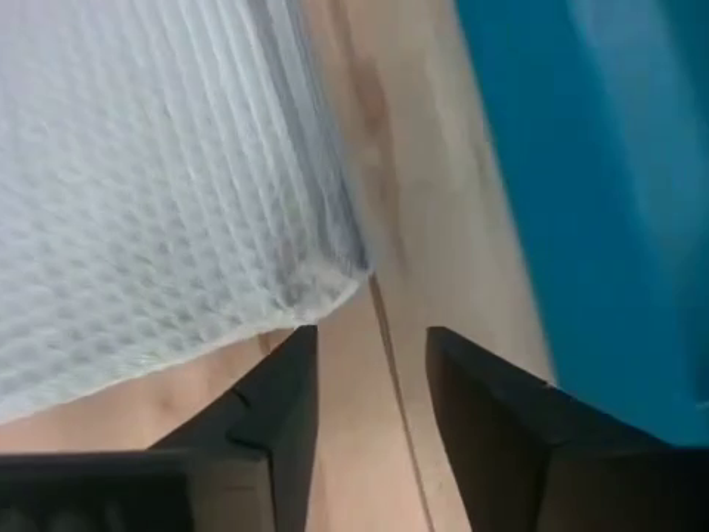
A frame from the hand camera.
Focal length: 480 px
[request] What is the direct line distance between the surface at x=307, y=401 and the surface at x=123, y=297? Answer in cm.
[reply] 10.7
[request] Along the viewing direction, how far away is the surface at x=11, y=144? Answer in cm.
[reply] 16.0
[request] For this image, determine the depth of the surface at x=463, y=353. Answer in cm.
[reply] 9.1
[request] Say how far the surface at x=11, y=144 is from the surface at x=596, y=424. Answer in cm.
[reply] 18.9
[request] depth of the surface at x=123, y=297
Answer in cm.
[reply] 16.1
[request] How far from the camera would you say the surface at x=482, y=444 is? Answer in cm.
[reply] 7.9
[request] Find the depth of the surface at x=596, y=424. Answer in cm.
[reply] 6.6
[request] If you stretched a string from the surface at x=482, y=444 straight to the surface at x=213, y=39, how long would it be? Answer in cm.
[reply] 17.0
